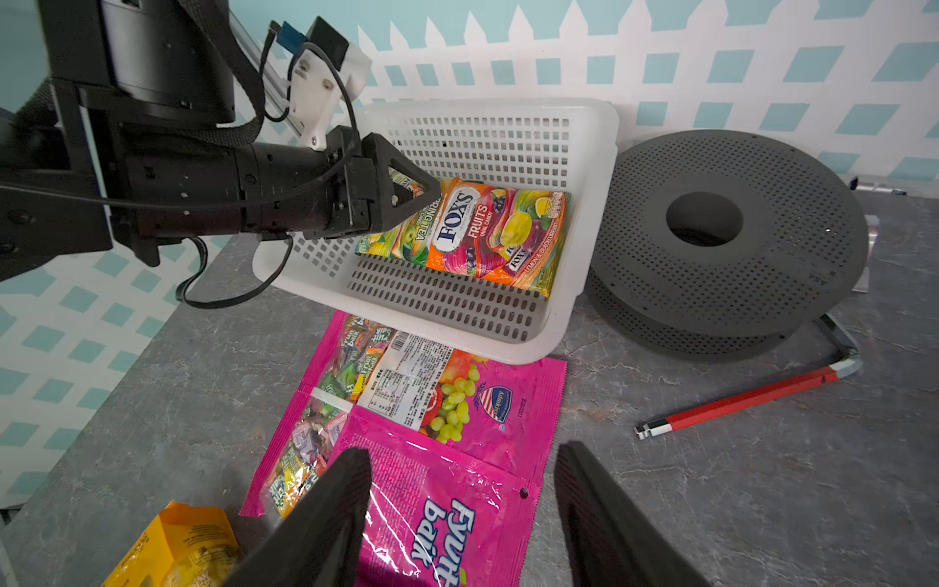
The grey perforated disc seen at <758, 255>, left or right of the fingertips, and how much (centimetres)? right 23.0 centimetres
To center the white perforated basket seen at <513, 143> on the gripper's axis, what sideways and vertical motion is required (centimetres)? right 5.9 centimetres, then up 5.3 centimetres
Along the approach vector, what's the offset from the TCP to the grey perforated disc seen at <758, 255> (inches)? 7.1 inches
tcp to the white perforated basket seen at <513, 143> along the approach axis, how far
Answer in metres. 0.366 metres
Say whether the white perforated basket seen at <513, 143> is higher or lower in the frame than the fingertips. higher
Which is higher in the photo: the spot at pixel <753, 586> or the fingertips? the fingertips
